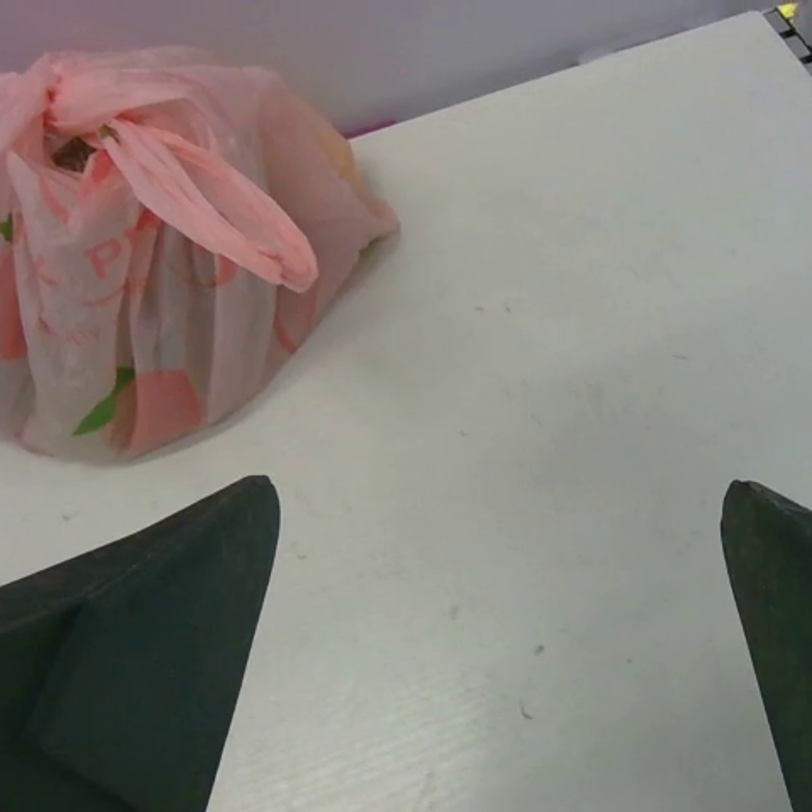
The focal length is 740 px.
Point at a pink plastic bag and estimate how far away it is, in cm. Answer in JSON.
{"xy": [76, 303], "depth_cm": 32.4}
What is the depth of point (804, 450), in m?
0.388
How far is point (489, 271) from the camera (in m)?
0.452
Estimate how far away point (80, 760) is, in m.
0.080
